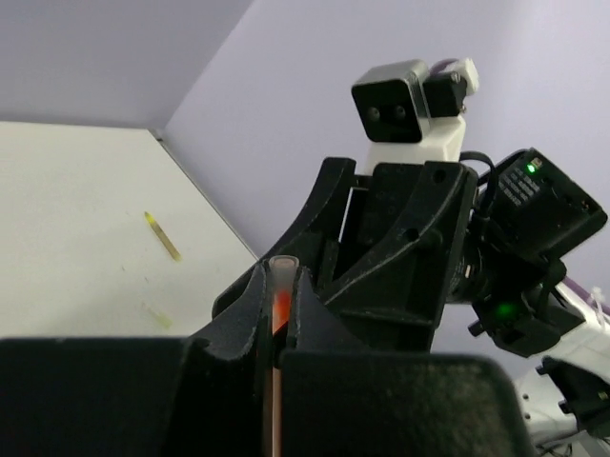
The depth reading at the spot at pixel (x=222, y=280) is 0.680 metres.
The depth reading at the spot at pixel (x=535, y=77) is 0.613 metres.
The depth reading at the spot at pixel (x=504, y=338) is 0.270 metres.
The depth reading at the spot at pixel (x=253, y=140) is 0.815 metres.
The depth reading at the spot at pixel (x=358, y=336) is 0.166 metres.
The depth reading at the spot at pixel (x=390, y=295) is 0.174 metres.
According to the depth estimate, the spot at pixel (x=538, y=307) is 0.261 metres from the camera.
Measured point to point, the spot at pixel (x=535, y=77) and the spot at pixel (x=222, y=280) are 0.638 metres apart.
